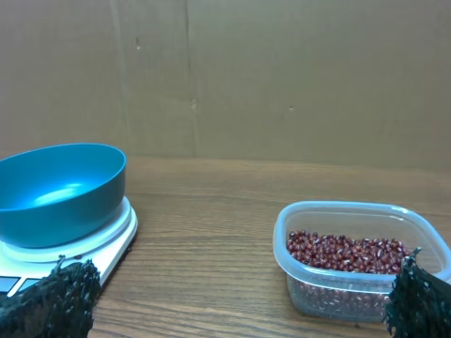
Hooking the blue bowl @ [16, 195] and towing it leftward across the picture would take it which way, away from the centre or toward the centre?
Away from the centre

If the robot grabbed at the view's centre and missed the white scale @ [9, 267], on which side of the white scale @ [9, 267] did that attempt land, right or left?
Right

